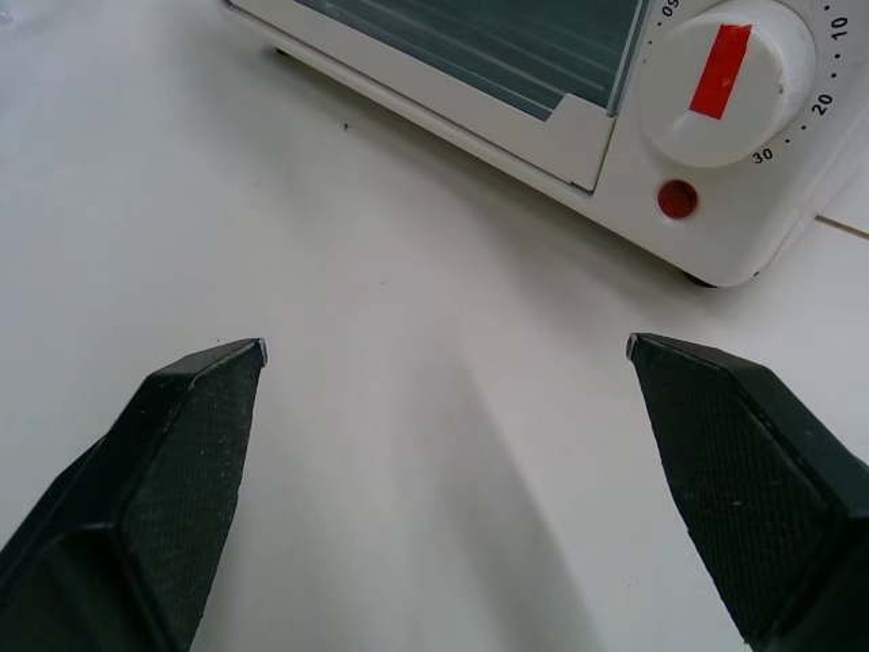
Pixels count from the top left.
- Looking at the red lamp seen at (676, 200), how wide is it?
- 1.2 cm
- Which has the larger depth value, the red lamp seen at (676, 200) or the timer knob seen at (723, 69)?
- the red lamp
